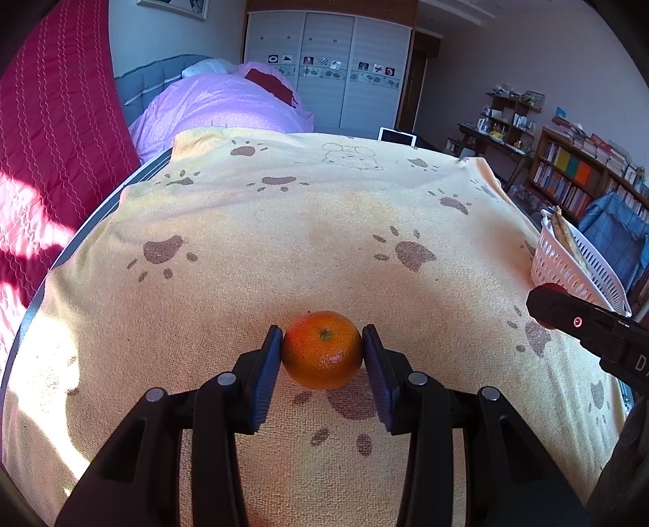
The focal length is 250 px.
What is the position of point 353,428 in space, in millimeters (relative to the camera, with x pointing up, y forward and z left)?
(-89, 117, -17)

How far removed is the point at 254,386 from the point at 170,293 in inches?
5.11

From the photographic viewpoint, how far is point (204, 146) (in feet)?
1.204

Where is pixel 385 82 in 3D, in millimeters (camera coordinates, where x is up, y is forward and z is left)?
(2680, 2815, -918)

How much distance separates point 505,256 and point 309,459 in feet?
0.995

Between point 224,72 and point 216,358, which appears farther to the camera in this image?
point 224,72

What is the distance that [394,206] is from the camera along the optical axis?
11.01 inches

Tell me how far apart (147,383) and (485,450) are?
0.168 m

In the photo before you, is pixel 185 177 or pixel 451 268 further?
pixel 185 177

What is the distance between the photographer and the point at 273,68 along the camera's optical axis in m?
1.659

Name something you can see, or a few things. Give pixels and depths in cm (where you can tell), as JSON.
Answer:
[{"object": "basket", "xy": [568, 272]}, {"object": "yellow paw-print towel", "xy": [284, 227], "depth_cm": 22.9}, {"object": "orange mandarin", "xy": [321, 349], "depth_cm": 10.4}, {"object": "red quilt", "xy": [49, 162]}]

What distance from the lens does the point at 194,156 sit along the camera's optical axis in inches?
13.79

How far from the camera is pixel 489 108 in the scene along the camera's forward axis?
6.914 ft

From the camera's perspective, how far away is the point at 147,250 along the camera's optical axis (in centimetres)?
19.2

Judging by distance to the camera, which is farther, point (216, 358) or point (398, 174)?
point (398, 174)

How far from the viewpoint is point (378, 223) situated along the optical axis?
10.03 inches

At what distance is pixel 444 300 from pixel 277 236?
0.156 m

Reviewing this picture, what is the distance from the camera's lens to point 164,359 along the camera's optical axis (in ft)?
0.418
